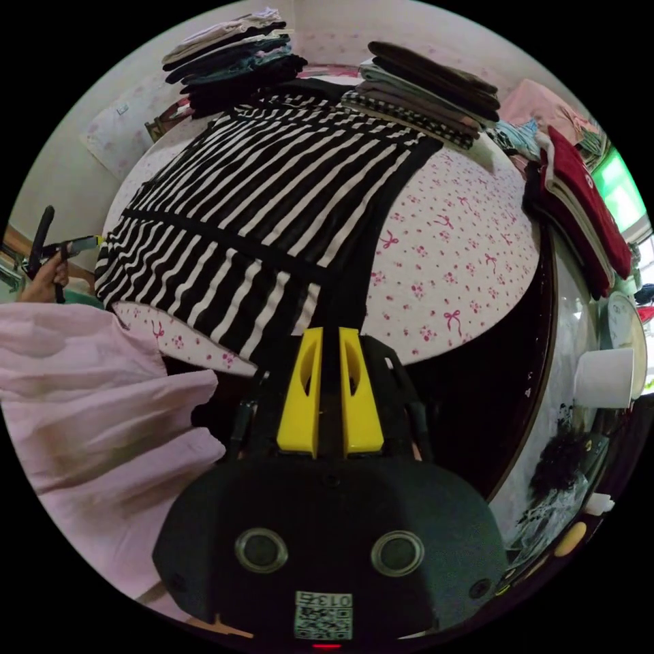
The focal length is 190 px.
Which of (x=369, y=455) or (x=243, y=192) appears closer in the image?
(x=369, y=455)

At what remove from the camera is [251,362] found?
16.2 centimetres

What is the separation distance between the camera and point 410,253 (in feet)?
0.588

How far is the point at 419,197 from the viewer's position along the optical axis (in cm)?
19.2

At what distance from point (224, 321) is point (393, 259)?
0.176 m

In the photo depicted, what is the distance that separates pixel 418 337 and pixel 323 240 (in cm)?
13.1

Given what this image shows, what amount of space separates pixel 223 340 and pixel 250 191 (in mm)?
184

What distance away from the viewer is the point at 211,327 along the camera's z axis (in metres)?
0.164

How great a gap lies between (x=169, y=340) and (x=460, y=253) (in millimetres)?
344

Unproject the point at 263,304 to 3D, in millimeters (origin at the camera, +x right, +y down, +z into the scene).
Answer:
(-60, -25, 167)

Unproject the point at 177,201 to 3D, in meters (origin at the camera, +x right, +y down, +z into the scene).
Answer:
(-0.223, -0.192, 0.189)

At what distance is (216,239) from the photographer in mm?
180

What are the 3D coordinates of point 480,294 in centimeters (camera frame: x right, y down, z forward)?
(17.2, -4.2, 17.3)

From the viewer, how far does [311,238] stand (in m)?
0.177

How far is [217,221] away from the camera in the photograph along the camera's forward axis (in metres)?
0.182

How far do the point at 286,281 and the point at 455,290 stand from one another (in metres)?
0.174

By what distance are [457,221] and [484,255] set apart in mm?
56

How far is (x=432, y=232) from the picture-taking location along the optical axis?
184mm

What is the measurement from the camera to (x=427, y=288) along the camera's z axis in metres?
0.173

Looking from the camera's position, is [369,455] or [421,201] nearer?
[369,455]
